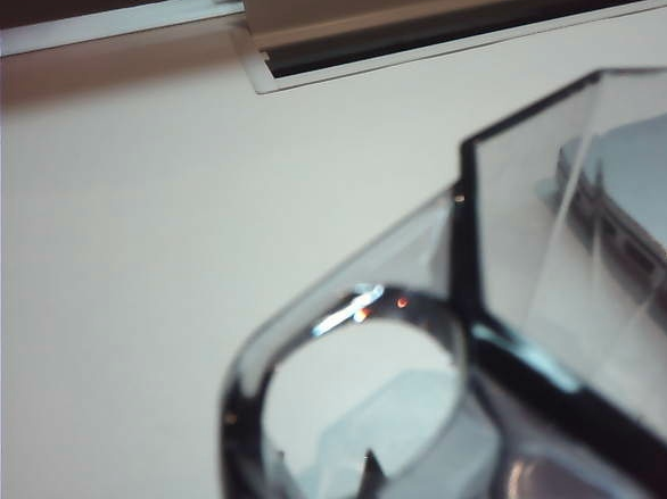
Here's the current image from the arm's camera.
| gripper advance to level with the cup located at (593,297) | 0.089 meters |
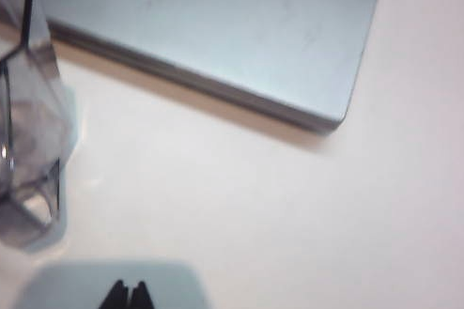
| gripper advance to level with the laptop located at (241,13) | 0.184 meters |
